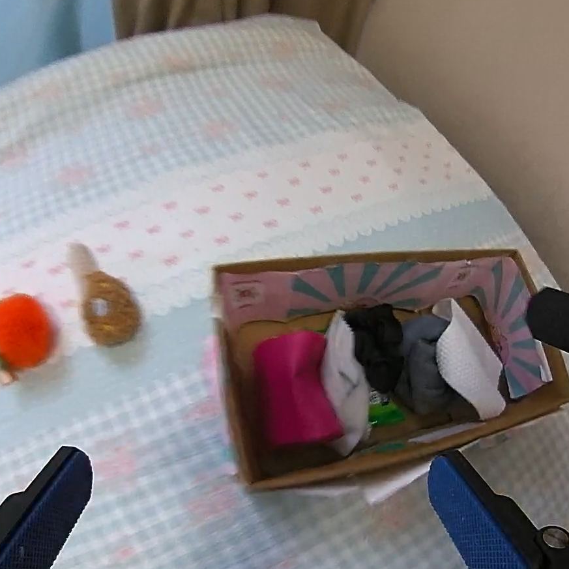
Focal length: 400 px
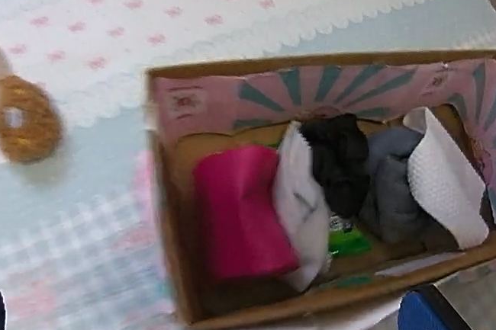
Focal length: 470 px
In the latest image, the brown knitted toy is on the left.
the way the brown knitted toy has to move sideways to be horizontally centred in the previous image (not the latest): right.
